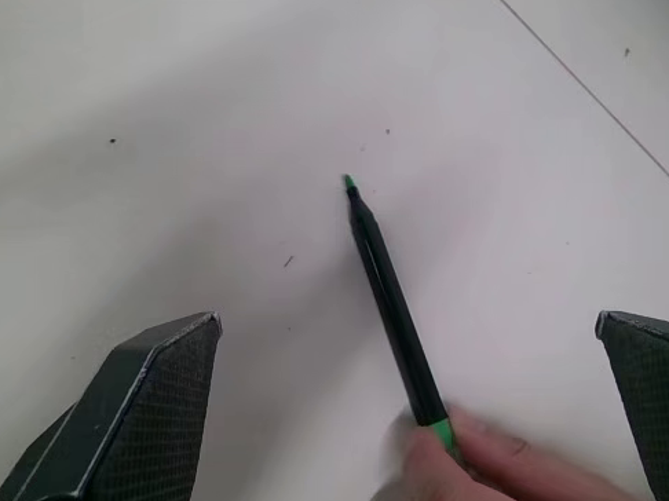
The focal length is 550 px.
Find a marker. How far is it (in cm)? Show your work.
Pixel: (386, 306)
Endpoints: (344, 177), (439, 438)
Size in pixels = √((439 − 344)² + (438 − 177)²) = 278 px
Real size ≈ 10.2 cm
Depth = focal length × real size ÷ size in pixels = 550 × 10.2 ÷ 278 = 20.2 cm
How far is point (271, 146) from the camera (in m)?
0.202
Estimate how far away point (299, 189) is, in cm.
20.1
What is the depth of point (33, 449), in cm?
6.2
